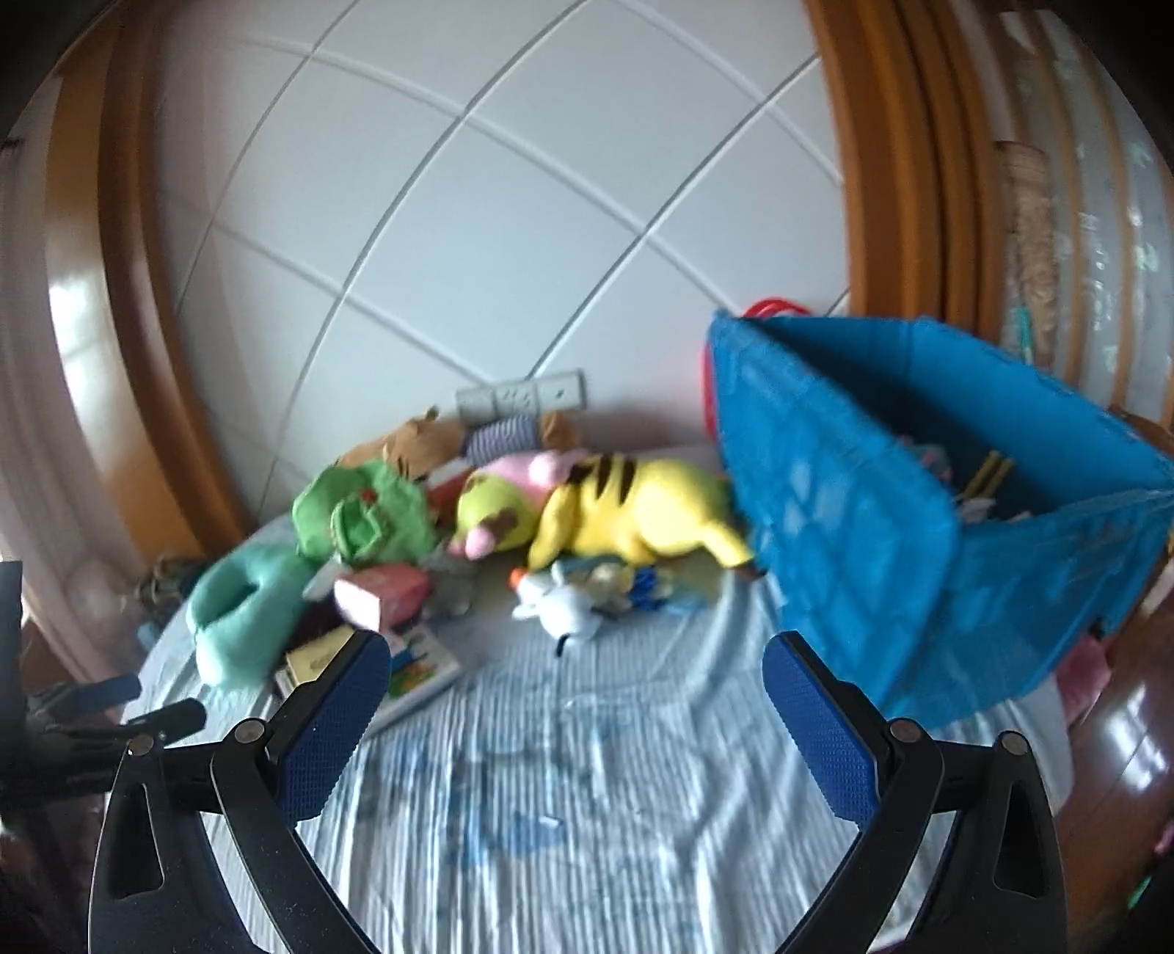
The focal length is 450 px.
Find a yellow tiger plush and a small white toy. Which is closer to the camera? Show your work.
Yellow tiger plush: pixel (642, 511), depth ~ 57.8 cm
Small white toy: pixel (560, 604), depth ~ 50.5 cm
Compare the depths: 50.5 < 57.8
Closer to the camera: small white toy
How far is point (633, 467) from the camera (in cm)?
61.3
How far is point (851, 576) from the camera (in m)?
0.242
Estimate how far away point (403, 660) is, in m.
0.492
